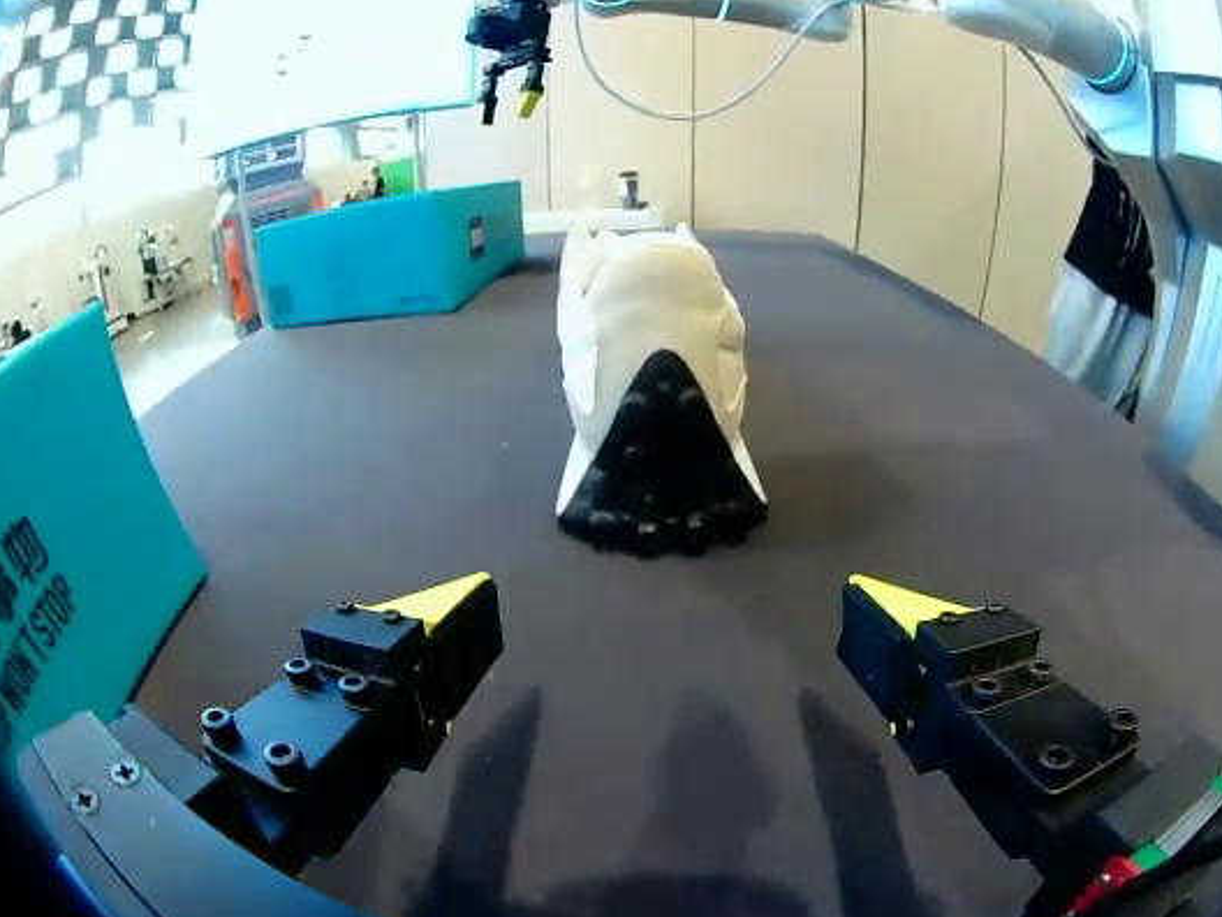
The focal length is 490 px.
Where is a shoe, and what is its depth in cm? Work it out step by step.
Position in the image: (660, 468)
Opposite edges: (565, 389), (746, 389)
Size in the image = 746 - 565 = 181 px
Physical size: about 7.0 cm
Distance from the camera = focal length * physical size / size in the image = 490 * 7.0 / 181 = 19.0 cm
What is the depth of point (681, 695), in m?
0.136
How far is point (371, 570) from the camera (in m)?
0.174
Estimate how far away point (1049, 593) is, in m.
0.157
